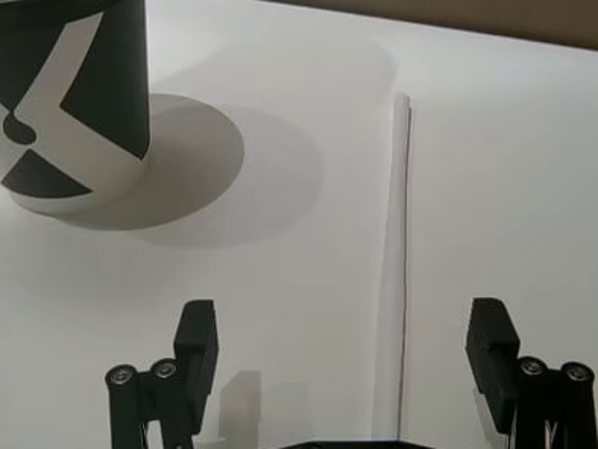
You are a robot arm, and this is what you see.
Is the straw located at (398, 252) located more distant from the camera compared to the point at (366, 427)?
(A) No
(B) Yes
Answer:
B
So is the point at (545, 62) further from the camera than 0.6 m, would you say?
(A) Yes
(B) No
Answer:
B
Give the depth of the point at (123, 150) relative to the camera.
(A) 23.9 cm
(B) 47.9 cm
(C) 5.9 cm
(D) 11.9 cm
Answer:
A
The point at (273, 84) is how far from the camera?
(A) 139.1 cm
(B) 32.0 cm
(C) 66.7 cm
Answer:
B
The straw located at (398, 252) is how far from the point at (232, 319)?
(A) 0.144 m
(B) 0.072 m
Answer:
B
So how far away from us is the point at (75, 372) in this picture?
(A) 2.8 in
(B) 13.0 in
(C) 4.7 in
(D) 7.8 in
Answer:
D
